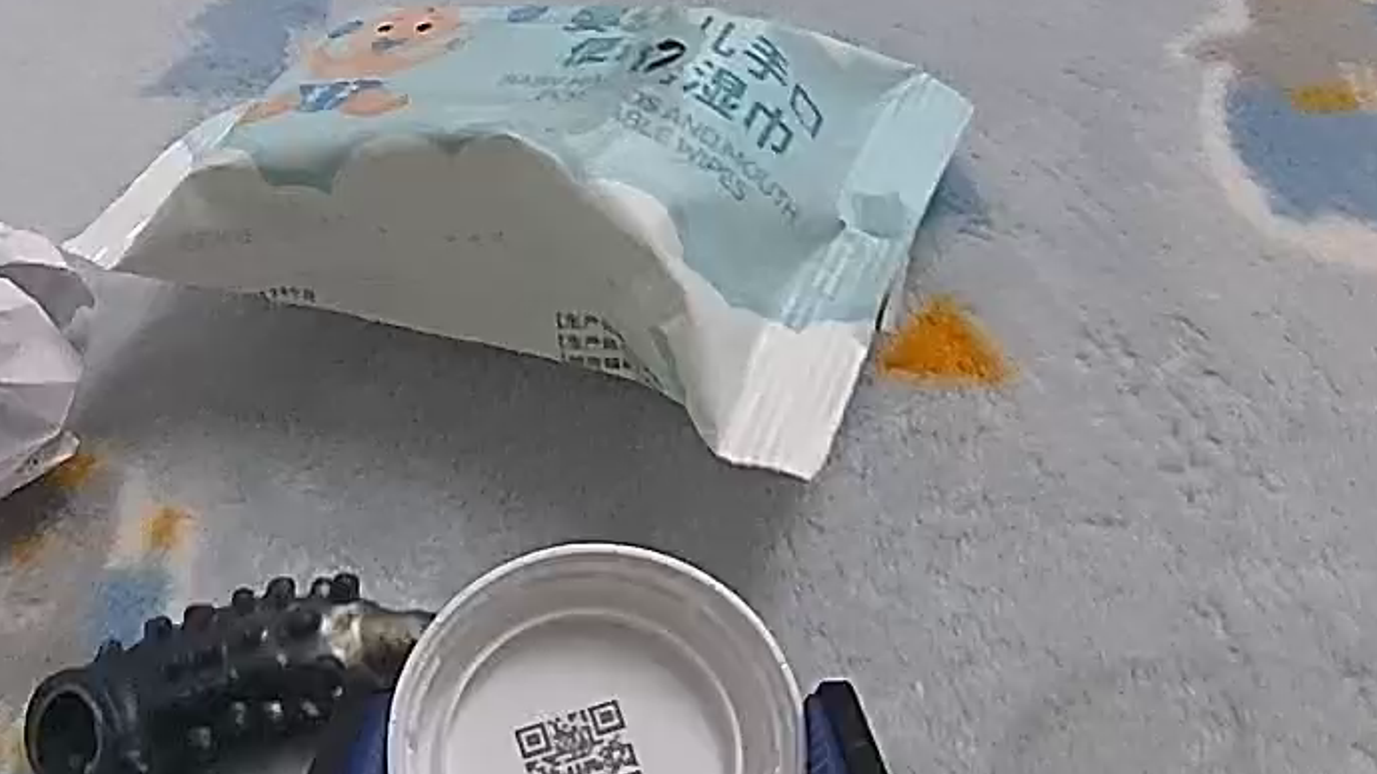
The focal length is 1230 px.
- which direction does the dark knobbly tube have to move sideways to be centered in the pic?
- right
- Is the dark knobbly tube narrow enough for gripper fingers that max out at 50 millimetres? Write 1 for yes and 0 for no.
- 1
